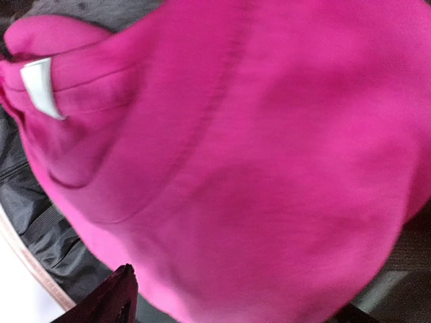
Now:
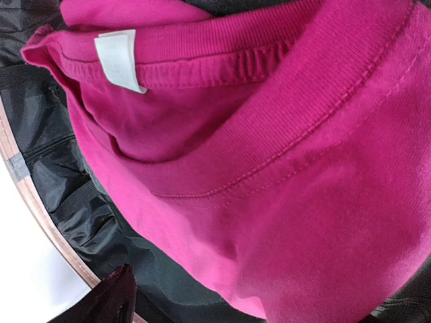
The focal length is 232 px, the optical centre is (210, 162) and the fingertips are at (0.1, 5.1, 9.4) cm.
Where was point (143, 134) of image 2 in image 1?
[64, 160]
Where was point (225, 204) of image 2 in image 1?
[146, 228]
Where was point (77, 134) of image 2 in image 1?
[31, 159]
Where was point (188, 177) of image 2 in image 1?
[101, 202]
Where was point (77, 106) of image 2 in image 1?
[23, 133]
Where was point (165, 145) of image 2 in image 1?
[79, 169]
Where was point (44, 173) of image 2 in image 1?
[11, 196]
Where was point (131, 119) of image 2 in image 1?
[56, 145]
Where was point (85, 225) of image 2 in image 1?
[54, 246]
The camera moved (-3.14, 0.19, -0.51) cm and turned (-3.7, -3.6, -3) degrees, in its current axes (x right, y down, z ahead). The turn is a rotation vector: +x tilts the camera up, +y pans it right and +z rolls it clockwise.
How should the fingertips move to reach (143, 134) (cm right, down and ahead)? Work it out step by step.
Same point in image 1: (64, 160)
Lens distortion: too large to triangulate
Depth by eye ≈ 10.4 cm
Right of the camera = (x − centre x) × depth / focal length = (143 − 210) × 10.4 / 232 = -3.0 cm
Down from the camera = (y − centre y) × depth / focal length = (134 − 162) × 10.4 / 232 = -1.3 cm
From the fingertips = (right, down, depth) − fingertips = (-3.0, -1.3, 10.4) − (0.1, 5.1, 9.4) = (-3.1, -6.4, 1.0) cm
Between the fingers? no
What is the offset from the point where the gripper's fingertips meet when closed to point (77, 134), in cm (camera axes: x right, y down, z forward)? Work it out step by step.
Same point in image 1: (31, 159)
Lens distortion: too large to triangulate
Depth by eye ≈ 16.6 cm
Right of the camera ≈ -10.8 cm
Down from the camera ≈ -2.2 cm
From the fingertips = (right, down, depth) − fingertips = (-10.8, -2.2, 16.6) − (0.1, 5.1, 9.4) = (-10.9, -7.3, 7.2) cm
Between the fingers? no
